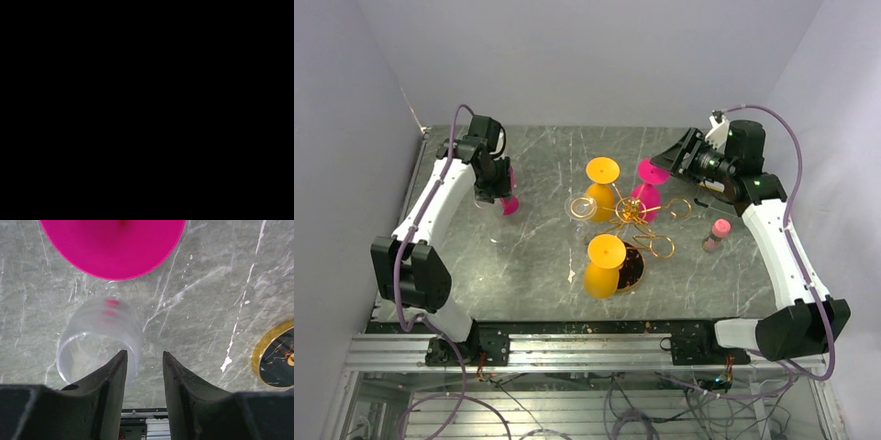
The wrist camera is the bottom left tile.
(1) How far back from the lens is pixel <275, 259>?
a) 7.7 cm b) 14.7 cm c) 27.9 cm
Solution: c) 27.9 cm
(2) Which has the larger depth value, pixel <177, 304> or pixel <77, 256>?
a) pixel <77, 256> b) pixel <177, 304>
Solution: b) pixel <177, 304>
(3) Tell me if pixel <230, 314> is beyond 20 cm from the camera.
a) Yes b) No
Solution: a) Yes
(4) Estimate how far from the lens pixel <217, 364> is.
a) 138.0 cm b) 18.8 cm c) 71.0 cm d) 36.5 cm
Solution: d) 36.5 cm
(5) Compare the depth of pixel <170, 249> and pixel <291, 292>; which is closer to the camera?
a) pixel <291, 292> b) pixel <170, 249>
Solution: b) pixel <170, 249>
